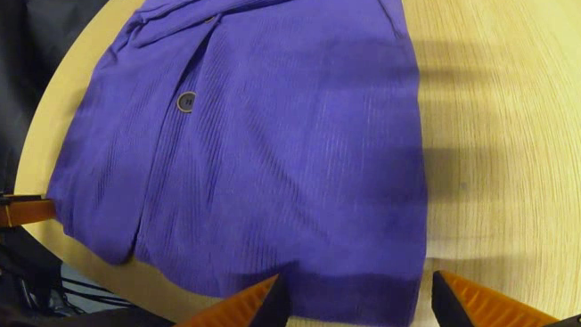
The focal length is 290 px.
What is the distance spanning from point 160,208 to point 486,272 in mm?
221

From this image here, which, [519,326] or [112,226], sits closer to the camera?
[519,326]

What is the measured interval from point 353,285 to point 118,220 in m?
0.19

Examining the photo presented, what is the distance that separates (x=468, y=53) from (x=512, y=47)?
0.05 metres

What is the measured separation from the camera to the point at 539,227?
0.12 m

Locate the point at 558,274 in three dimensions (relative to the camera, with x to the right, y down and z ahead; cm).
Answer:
(15.9, 8.2, 10.6)

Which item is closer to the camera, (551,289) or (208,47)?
(551,289)

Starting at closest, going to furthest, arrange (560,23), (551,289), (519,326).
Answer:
(519,326), (551,289), (560,23)

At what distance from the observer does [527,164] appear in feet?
0.45

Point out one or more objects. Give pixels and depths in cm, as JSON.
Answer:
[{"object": "button", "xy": [186, 102], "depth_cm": 21.7}]

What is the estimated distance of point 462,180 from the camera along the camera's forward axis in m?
0.15

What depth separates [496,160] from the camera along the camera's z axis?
14.5 cm

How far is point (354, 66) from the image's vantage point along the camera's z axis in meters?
0.19

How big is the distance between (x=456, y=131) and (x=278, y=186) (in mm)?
120

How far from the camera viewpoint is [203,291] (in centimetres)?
17.2

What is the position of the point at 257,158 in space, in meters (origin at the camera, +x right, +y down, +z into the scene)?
(-0.022, -0.004, 0.185)

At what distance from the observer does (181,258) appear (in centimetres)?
18.1

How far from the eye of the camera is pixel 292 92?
0.20m
